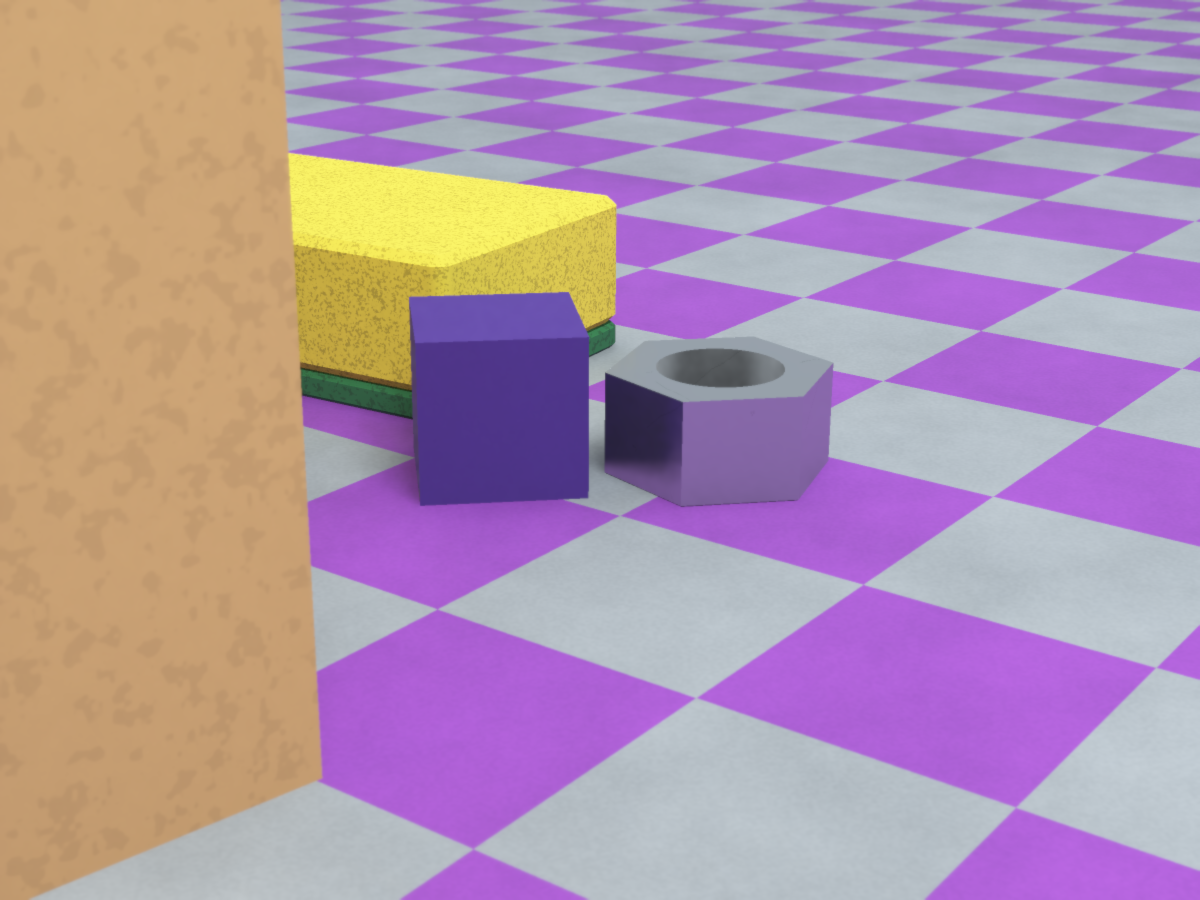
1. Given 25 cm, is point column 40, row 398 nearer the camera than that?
Yes
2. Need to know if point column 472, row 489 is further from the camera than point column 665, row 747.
Yes
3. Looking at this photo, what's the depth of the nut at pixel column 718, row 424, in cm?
32.8 cm
